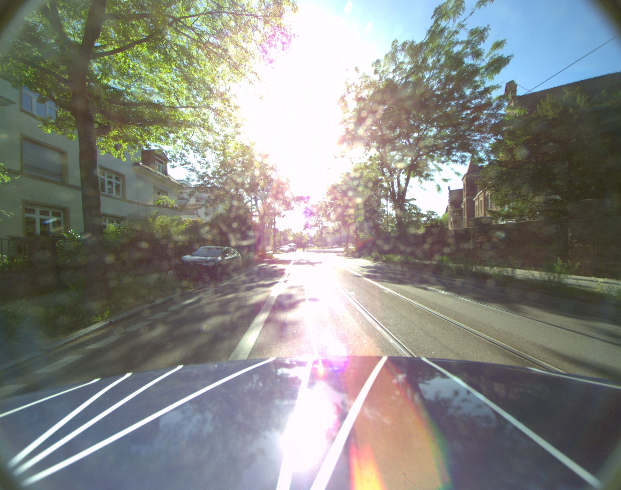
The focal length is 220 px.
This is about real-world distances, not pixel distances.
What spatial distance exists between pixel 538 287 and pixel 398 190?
31.7ft

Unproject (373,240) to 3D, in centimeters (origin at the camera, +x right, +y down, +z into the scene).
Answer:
(893, -98, 3171)

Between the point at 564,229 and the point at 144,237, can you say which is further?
the point at 144,237

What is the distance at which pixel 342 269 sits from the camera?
14.1 m

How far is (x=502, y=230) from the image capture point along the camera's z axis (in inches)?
444

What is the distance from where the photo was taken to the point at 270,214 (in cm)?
4014

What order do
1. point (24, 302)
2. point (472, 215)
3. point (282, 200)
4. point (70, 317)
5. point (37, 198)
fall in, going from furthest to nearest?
point (472, 215) → point (282, 200) → point (37, 198) → point (24, 302) → point (70, 317)

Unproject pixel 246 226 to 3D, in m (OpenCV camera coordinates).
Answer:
(-9.26, -3.01, 30.96)

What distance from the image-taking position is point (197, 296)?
791 centimetres

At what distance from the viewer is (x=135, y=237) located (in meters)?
10.9

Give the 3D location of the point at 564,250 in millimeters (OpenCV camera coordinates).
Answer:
(9972, 121, 8606)

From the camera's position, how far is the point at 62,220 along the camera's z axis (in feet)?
40.4

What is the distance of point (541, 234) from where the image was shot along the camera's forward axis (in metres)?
9.44

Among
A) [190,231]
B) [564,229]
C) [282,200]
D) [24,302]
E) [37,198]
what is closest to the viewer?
[24,302]

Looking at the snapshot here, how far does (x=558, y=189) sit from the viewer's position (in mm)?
13260

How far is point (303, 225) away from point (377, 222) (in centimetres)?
2339

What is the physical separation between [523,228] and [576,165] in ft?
14.4

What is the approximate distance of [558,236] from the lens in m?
8.80

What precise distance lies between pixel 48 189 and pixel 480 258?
2391 cm

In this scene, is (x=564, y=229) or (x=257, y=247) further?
(x=257, y=247)

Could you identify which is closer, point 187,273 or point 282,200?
point 187,273

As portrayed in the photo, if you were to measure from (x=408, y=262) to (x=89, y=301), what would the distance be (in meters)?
15.2

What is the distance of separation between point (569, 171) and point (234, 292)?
56.0 feet
